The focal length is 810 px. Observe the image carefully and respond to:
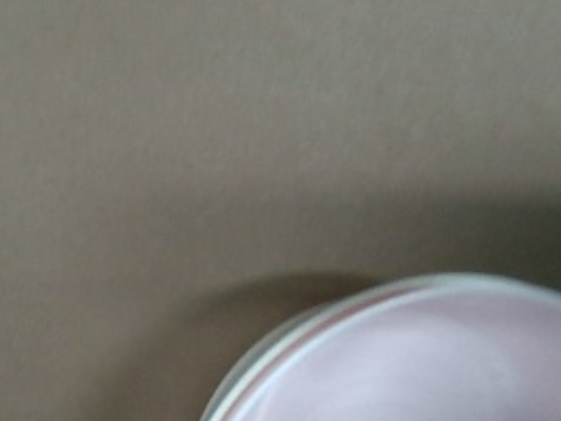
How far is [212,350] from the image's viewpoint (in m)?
0.20

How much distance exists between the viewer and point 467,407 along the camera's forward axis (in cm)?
19.8

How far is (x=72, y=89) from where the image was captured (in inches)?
7.49

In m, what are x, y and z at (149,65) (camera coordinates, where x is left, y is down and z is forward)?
(0.031, -0.034, 0.194)

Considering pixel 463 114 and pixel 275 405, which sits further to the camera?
pixel 463 114

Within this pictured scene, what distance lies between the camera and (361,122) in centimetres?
20.5

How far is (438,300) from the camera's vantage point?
181 mm

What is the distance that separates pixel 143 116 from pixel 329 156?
0.152 ft

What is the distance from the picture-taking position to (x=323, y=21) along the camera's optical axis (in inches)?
7.94

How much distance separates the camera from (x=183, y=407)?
7.76 inches

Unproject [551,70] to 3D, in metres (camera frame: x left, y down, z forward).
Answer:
(-0.069, -0.036, 0.216)

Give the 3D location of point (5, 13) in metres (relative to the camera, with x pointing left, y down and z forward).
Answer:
(0.063, -0.045, 0.187)

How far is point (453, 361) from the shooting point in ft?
0.64

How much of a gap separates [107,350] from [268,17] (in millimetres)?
89

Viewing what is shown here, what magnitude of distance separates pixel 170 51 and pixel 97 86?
0.02 m

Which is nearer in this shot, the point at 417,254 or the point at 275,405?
the point at 275,405

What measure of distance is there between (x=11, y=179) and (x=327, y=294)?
81 millimetres

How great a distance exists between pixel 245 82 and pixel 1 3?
5.9 cm

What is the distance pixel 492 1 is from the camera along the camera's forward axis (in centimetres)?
21.2

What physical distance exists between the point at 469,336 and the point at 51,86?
114mm
